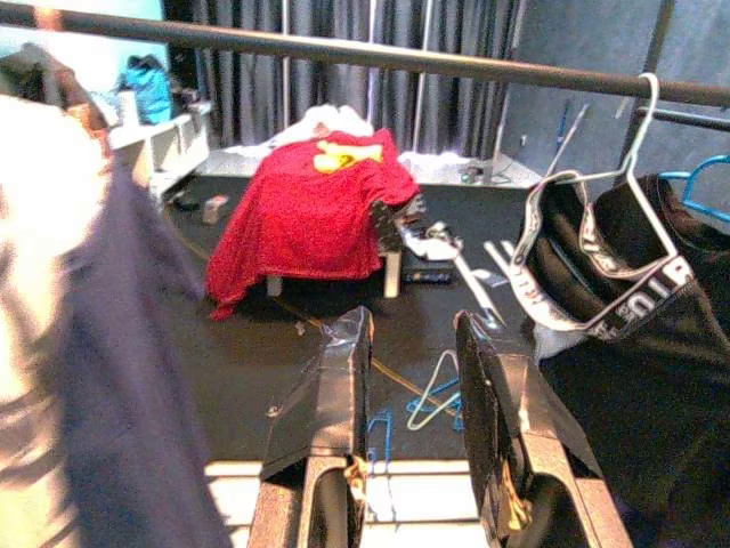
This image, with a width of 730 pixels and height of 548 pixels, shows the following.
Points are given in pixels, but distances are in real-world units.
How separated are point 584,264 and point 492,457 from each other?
0.46 metres

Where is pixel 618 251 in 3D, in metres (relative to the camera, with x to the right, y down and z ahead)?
(0.263, -0.019, 0.480)

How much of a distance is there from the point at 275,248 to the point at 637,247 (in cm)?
106.0

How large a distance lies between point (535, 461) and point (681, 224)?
1.604 feet

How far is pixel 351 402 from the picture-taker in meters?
0.07

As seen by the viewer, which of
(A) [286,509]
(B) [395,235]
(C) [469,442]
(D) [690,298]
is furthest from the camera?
(B) [395,235]

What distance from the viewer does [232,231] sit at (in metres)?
1.41

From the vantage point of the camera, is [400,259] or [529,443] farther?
[400,259]

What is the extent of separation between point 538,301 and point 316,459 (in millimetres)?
492

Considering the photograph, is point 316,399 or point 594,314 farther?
point 594,314

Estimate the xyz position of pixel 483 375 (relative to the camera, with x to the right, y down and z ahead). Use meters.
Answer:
(0.020, 0.018, 0.080)

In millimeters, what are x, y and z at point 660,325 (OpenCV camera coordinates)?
(262, 50, 410)

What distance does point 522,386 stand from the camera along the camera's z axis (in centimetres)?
7.4

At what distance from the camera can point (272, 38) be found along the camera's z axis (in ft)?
1.44

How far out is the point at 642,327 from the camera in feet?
1.38

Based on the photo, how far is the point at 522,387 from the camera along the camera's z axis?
7.4cm

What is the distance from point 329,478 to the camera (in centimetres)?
6.3

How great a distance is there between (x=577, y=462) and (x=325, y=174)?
56.97 inches

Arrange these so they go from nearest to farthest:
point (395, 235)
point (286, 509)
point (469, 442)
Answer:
point (286, 509), point (469, 442), point (395, 235)

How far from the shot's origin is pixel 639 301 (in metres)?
0.42

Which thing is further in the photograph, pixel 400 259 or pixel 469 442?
pixel 400 259

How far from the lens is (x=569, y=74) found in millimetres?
434
